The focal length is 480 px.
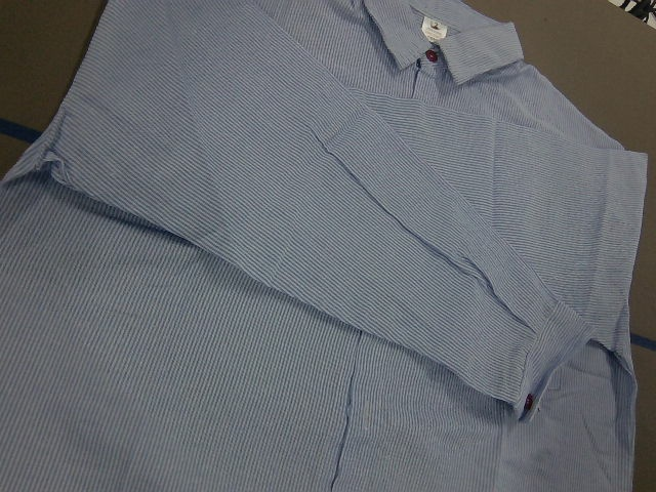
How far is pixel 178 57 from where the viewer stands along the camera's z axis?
0.363 metres

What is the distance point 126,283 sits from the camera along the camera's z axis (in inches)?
12.47

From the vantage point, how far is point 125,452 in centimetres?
29.3

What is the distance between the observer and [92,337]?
30.1 cm

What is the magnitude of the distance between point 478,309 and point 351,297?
11.4cm

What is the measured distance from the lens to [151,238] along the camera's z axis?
328 millimetres

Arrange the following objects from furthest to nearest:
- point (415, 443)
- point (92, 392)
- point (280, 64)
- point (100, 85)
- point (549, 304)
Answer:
point (549, 304), point (280, 64), point (415, 443), point (100, 85), point (92, 392)

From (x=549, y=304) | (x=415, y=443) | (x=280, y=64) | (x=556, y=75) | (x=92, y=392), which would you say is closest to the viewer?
(x=92, y=392)

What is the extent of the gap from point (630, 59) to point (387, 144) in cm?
37.1

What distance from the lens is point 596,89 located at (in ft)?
1.739

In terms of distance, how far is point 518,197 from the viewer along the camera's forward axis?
0.449 m

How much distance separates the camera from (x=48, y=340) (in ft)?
0.961

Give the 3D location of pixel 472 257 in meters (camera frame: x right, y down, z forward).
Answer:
(0.122, 0.008, 0.406)

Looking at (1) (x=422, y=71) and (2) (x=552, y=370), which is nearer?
(2) (x=552, y=370)

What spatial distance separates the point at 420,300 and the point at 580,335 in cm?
16.0

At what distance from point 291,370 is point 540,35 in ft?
1.467

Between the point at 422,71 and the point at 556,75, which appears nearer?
the point at 422,71

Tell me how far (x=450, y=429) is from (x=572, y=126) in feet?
1.124

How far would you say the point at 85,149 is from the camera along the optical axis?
319 millimetres

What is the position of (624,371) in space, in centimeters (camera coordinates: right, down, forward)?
(27.8, 11.5, 44.5)

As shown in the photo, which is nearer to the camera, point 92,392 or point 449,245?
point 92,392

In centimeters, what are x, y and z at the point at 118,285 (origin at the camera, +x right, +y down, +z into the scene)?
(-13.8, 2.4, 31.4)

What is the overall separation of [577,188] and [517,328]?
0.562 feet
